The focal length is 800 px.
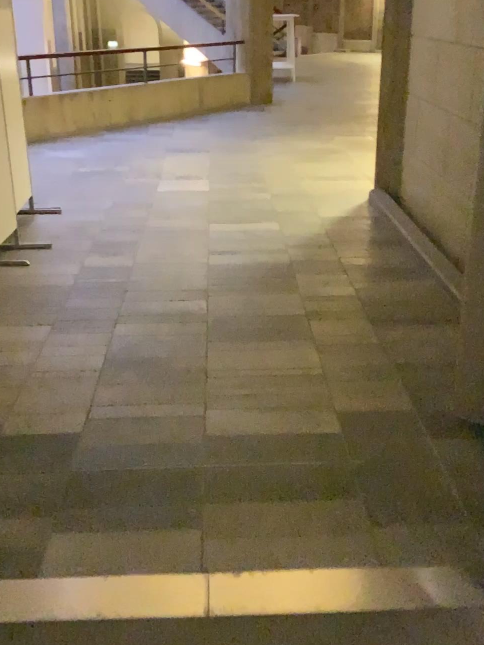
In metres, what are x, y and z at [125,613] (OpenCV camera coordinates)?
(-0.30, 0.75, 2.09)

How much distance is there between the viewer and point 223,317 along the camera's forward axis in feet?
12.9

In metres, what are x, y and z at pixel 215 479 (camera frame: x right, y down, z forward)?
(-0.09, 0.51, 2.65)

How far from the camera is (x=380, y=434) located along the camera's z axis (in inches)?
114

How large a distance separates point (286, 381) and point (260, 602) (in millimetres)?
1278

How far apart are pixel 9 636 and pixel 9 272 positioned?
2864mm

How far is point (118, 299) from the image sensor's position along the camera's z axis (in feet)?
13.7

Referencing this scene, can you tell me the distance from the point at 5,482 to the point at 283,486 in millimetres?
905

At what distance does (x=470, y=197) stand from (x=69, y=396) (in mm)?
1706

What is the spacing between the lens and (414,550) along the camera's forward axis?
2.30m

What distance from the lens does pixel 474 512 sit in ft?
8.01

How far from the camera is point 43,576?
221cm

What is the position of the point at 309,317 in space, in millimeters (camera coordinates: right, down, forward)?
(331, -23, 3912)

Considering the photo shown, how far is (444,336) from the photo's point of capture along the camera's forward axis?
3677 mm

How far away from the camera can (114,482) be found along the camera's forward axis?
2.63 m

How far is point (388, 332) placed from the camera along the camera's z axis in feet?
12.2
